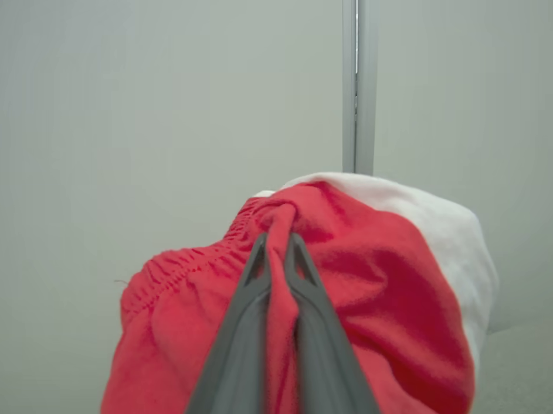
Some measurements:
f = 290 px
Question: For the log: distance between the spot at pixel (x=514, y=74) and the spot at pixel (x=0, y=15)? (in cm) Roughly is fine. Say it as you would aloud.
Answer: one hundred two centimetres

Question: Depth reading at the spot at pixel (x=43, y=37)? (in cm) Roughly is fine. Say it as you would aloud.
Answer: forty-seven centimetres

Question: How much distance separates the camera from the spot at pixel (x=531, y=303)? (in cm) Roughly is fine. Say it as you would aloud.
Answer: eighty centimetres

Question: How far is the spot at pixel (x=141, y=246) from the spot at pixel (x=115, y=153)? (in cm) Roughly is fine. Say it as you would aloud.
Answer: eighteen centimetres

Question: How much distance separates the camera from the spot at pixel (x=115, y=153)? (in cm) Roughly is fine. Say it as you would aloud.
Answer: fifty-three centimetres

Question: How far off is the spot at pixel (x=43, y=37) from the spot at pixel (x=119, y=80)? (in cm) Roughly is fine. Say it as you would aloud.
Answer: thirteen centimetres

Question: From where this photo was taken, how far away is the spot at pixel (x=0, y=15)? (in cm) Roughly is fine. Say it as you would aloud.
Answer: forty-five centimetres

